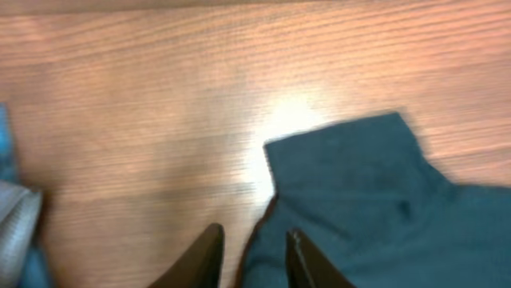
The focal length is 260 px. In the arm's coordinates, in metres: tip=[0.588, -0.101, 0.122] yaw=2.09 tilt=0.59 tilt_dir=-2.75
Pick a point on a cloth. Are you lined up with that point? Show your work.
Cloth: at (409, 230)
Spot straight below the gripper: (242, 203)
Gap right in the image ≈ 0.147 m
Gap up in the image ≈ -0.024 m
Image right, in the arm's axes = (cos(yaw), sin(yaw)) = (cos(2.09), sin(2.09)) = (-0.496, 0.868)
Image up, in the arm's axes = (-sin(yaw), cos(yaw)) = (-0.868, -0.496)
Move = gap right · image right + gap up · image up = 0.147 · (-0.496, 0.868) + (-0.024) · (-0.868, -0.496) = (-0.052, 0.139) m
New position = tip + move = (0.588, -0.101) + (-0.052, 0.139) = (0.536, 0.038) m
Length of the move = √((-0.052)² + 0.139²) = 0.148 m
Lined up (within 0.02 m)? 0.148 ≥ 0.02, so no
